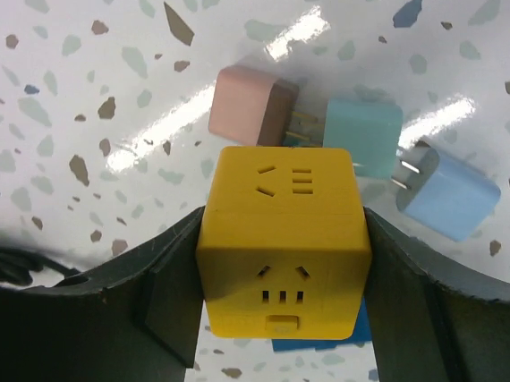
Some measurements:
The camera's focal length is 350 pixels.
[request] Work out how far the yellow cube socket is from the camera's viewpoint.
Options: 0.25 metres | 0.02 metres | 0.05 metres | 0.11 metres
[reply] 0.11 metres
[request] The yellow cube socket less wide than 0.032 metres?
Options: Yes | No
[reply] No
